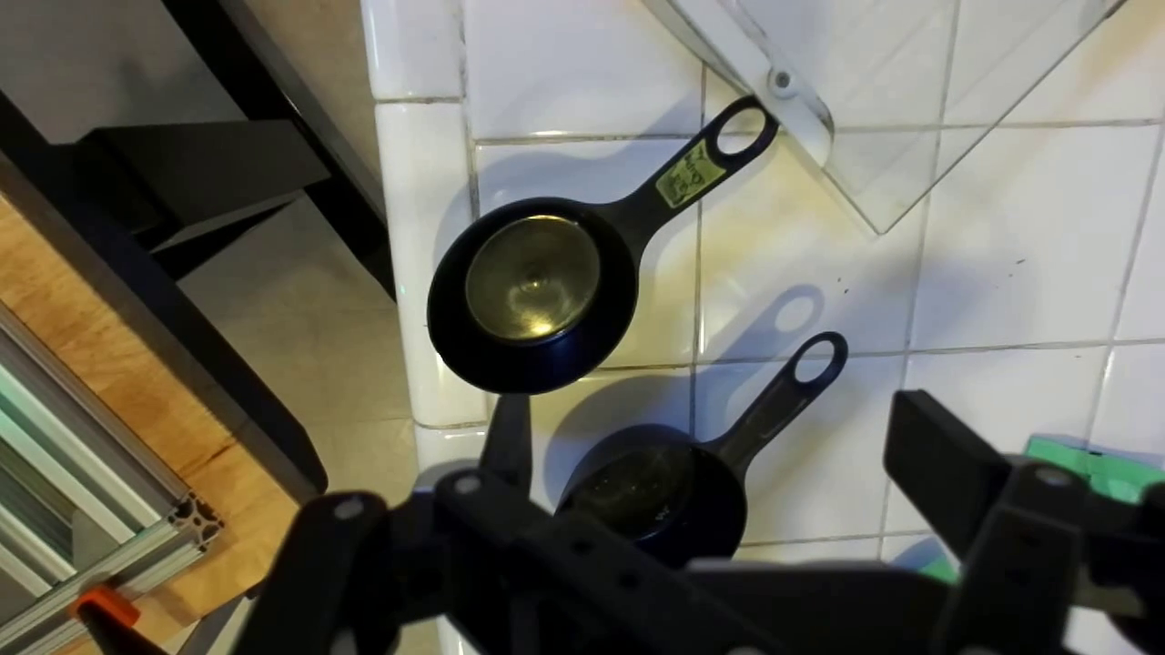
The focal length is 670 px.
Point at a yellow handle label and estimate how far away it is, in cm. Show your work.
Location: (693, 174)
Opposite edges: (661, 196), (709, 160)
Size in the image = √((709 - 661)² + (196 - 160)²) = 60 px
Real size ≈ 2.4 cm
Distance = focal length · real size / size in the image = 670 · 2.4 / 60 = 26.8 cm
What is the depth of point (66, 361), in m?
0.430
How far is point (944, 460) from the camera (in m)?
0.135
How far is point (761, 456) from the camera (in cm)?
35.2
